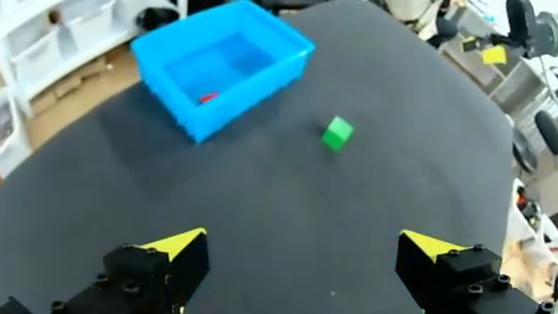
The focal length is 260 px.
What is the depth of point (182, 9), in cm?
134.7
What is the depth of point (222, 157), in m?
0.32
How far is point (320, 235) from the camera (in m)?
0.30
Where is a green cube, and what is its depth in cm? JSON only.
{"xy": [339, 130], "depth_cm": 36.6}
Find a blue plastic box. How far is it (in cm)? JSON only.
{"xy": [210, 63], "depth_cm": 39.8}
